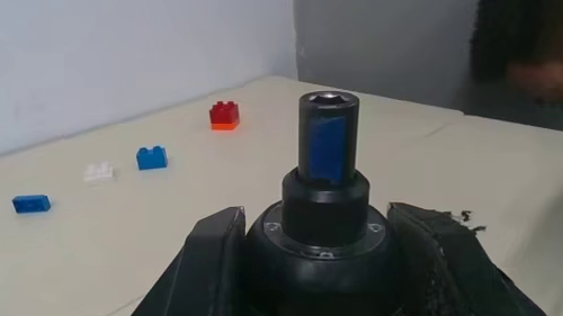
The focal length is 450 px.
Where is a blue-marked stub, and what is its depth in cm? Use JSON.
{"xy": [327, 129], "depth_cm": 7.4}
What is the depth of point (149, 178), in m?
0.457
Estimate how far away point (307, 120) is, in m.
0.074
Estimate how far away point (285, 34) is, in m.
0.800
